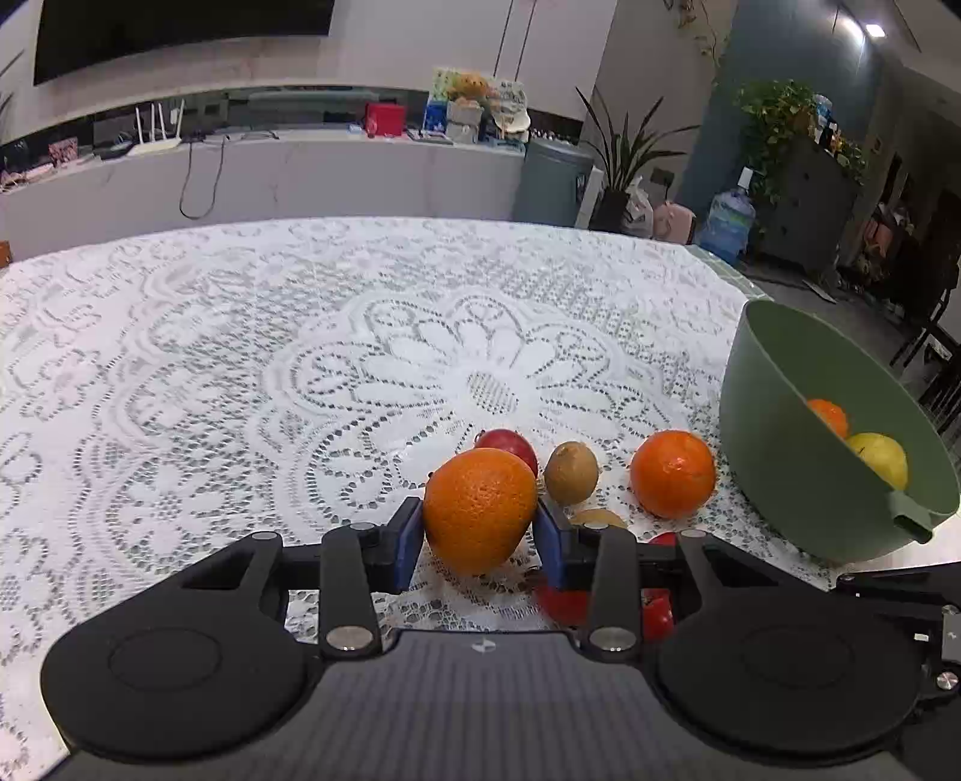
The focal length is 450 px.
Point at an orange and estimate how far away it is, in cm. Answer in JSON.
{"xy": [482, 497], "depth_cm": 13.2}
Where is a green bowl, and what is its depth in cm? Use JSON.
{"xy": [799, 473], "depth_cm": 17.3}
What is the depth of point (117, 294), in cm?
25.7
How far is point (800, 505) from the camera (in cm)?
17.7
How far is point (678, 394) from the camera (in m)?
0.296
